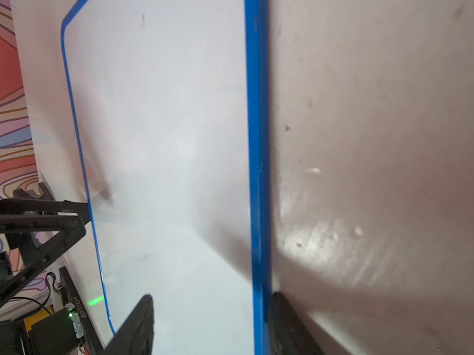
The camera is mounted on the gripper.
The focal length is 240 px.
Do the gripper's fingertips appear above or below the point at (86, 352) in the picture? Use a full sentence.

In the picture, the gripper's fingertips are above the point at (86, 352).

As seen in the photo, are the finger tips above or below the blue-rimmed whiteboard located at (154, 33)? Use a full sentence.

The finger tips appear below the blue-rimmed whiteboard located at (154, 33) in the photo.

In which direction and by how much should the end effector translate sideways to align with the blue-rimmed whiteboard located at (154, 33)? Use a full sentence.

The horizontal offset in the image from the tool tip to the blue-rimmed whiteboard is 3.1 cm left.

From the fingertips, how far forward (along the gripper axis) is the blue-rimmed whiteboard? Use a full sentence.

Ignoring sideways offset, the blue-rimmed whiteboard is ahead of the fingertips along the approach axis by 7.7 cm.

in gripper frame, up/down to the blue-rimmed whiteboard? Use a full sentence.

To bring the jaws onto the blue-rimmed whiteboard vertically in the wrist view, the gripper should travel 9.2 cm up.

